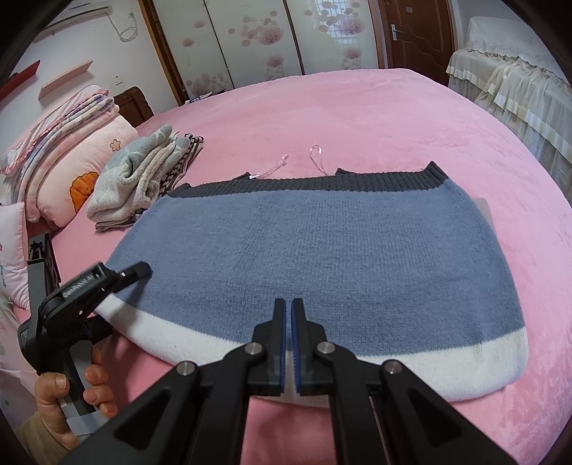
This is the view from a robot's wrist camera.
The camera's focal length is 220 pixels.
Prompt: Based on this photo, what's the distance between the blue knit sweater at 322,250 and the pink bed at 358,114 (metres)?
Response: approx 0.395 metres

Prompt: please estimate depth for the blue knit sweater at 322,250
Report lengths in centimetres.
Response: 17.7 centimetres, roughly.

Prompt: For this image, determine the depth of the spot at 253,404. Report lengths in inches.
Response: 5.1 inches from the camera.

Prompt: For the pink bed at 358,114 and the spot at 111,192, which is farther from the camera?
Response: The farther one is the pink bed at 358,114.

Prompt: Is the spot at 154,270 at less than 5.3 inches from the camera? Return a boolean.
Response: false

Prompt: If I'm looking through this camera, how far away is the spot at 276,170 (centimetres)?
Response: 31.5 centimetres, roughly.

